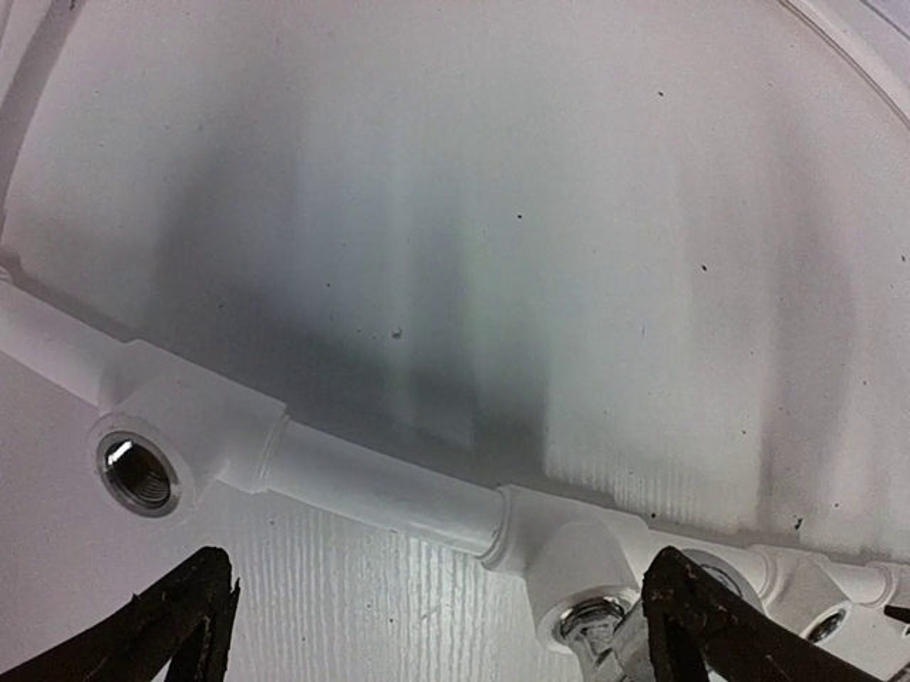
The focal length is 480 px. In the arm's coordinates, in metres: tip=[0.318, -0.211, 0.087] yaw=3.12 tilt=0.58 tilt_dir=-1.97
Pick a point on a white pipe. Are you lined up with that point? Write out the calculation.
White pipe: at (320, 469)
Going straight down, the gripper lands at: (400, 503)
Offset right in the image ≈ -0.027 m
Offset up in the image ≈ 0.012 m
Image right, in the arm's axes = (cos(yaw), sin(yaw)) = (cos(3.12), sin(3.12)) = (-1.000, 0.022)
Image up, in the arm's axes = (-sin(yaw), cos(yaw)) = (-0.022, -1.000)
Move = offset right · image right + offset up · image up = -0.027 · (-1.000, 0.022) + 0.012 · (-0.022, -1.000) = (0.027, -0.013) m
New position = tip + move = (0.318, -0.211) + (0.027, -0.013) = (0.345, -0.224) m
Length of the move = √(0.027² + (-0.013)²) = 0.030 m
Lined up (within 0.02 m)? 0.030 ≥ 0.02, so no
